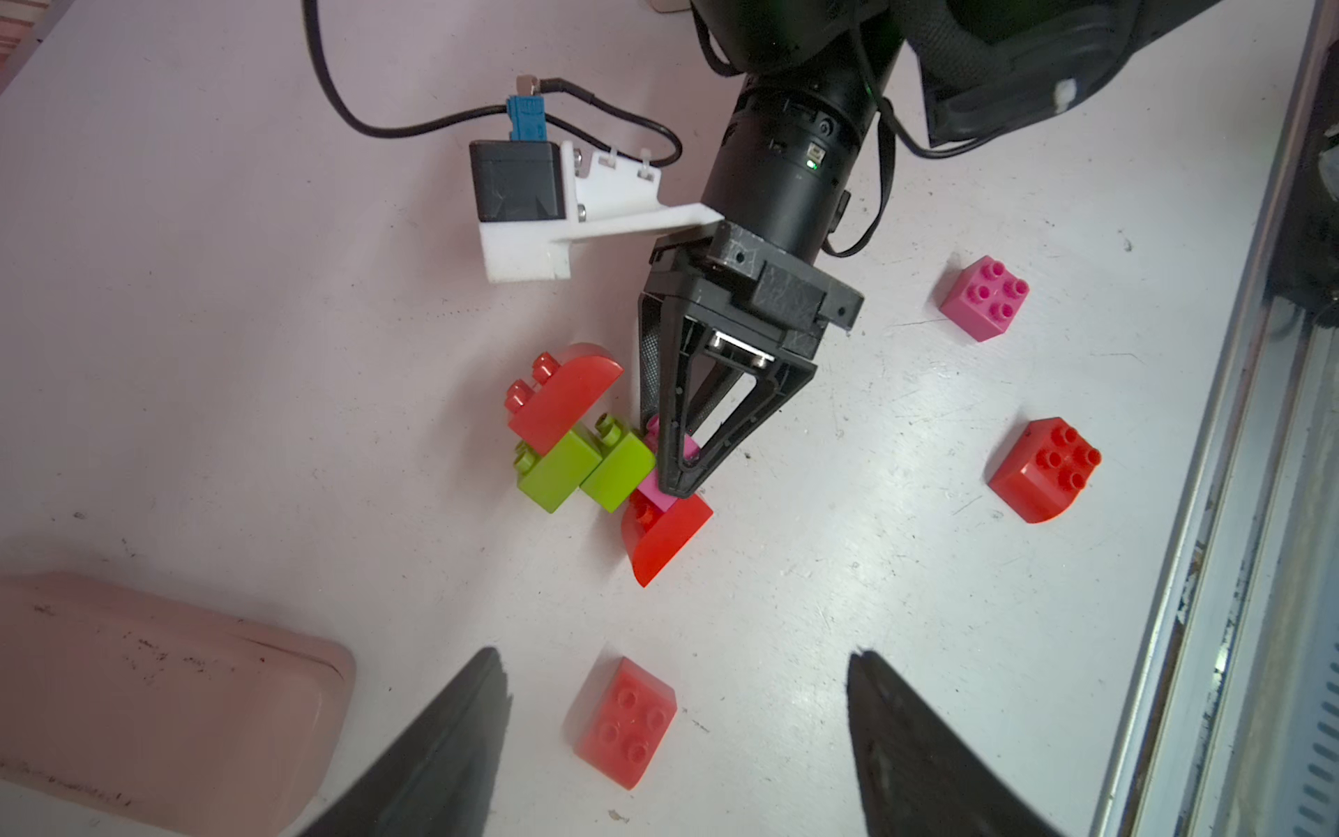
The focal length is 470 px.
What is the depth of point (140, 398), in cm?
24.2
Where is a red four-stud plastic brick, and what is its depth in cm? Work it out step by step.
Pixel: (639, 707)
Edge pixels: (599, 708), (660, 741)
Size in pixels = √((660 − 599)² + (741 − 708)²) = 69 px
Physical size ≈ 3.2 cm
Distance from the camera = focal length × physical size / size in pixels = 470 × 3.2 / 69 = 21.8 cm
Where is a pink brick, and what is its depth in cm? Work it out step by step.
Pixel: (987, 294)
Edge pixels: (959, 277), (1012, 320)
Size in pixels = √((1012 − 959)² + (320 − 277)²) = 68 px
Physical size ≈ 3.6 cm
Distance from the camera = focal length × physical size / size in pixels = 470 × 3.6 / 68 = 24.9 cm
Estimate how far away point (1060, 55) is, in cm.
14.8
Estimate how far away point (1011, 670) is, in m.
0.257
